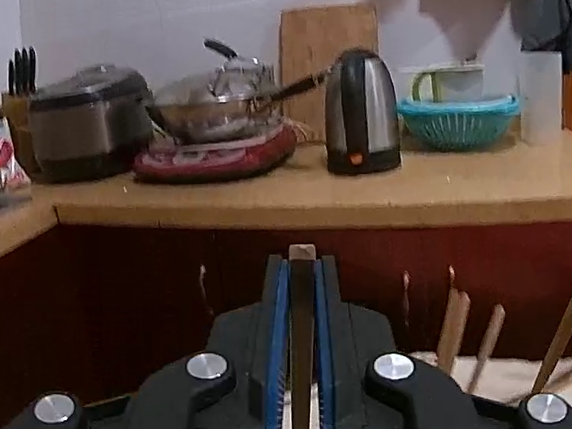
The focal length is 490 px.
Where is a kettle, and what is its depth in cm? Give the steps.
Pixel: (362, 123)
Edge pixels: (358, 48), (364, 173)
Apparent size = √((364 - 358)² + (173 - 48)²) = 125 px
Physical size ≈ 23.2 cm
Depth = focal length × physical size / apparent size = 490 × 23.2 / 125 = 90.9 cm
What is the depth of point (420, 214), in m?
0.742
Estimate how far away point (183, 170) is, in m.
0.942
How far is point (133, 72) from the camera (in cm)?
116.3
